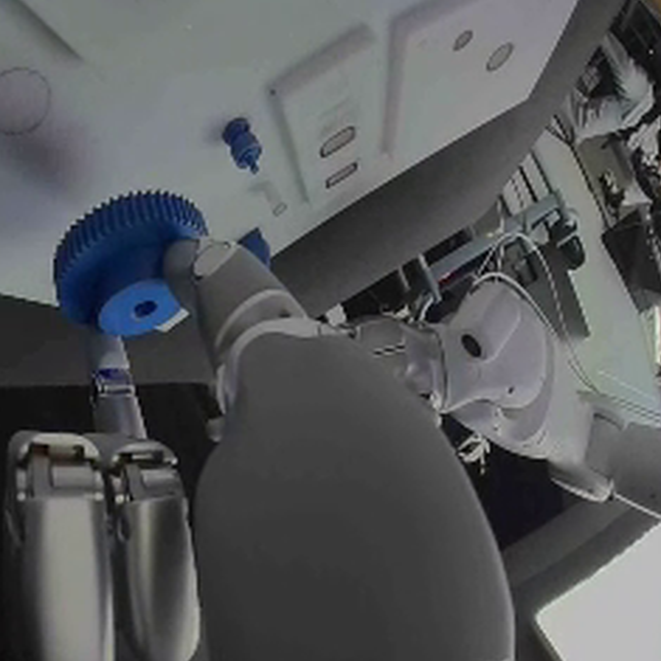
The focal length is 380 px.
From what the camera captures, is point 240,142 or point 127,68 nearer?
point 127,68

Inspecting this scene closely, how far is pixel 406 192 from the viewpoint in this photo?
39.8 centimetres

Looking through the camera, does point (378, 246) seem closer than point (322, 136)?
No

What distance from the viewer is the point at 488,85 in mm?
256

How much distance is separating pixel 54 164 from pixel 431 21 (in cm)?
17.9

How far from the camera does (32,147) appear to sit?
0.102 meters

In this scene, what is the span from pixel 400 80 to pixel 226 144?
10.0cm

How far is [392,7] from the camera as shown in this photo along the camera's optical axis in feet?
0.517

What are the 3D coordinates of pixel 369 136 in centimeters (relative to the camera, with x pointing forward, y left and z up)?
(24.2, -3.0, 9.9)

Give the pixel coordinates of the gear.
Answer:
(119,265)

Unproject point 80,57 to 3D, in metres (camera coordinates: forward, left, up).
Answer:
(0.087, 0.068, 0.070)

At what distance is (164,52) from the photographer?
110mm

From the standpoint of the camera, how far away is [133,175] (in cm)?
15.1

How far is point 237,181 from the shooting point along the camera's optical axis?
20.9 cm

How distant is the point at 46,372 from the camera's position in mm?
260

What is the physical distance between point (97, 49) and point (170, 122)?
0.173ft

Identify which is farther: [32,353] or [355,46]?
[32,353]

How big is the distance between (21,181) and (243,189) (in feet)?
0.426
